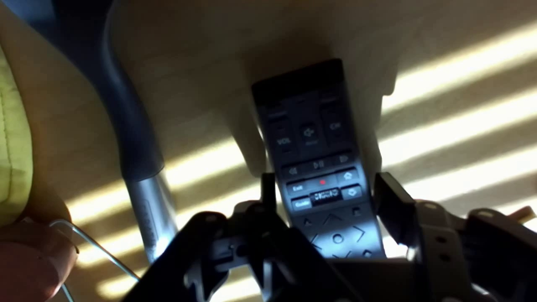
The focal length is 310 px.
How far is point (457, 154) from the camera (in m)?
0.164
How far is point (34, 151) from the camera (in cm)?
17.8
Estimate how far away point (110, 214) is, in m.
0.192
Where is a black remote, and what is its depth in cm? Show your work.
Location: (301, 97)
Edge pixels: (276, 176), (360, 157)
Apparent size = √((360 − 276)² + (176 − 157)²) = 86 px
Physical size ≈ 4.1 cm
Depth = focal length × physical size / apparent size = 310 × 4.1 / 86 = 14.8 cm
